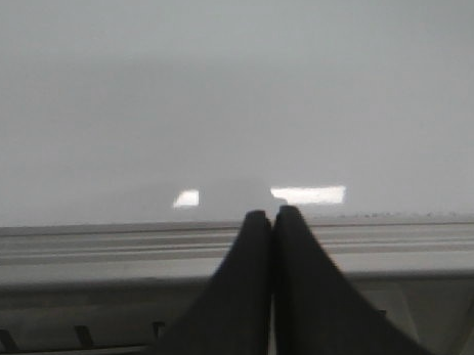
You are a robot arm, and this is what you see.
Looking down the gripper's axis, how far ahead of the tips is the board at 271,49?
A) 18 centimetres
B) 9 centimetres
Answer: B) 9 centimetres
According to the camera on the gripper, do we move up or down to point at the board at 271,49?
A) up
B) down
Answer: A) up
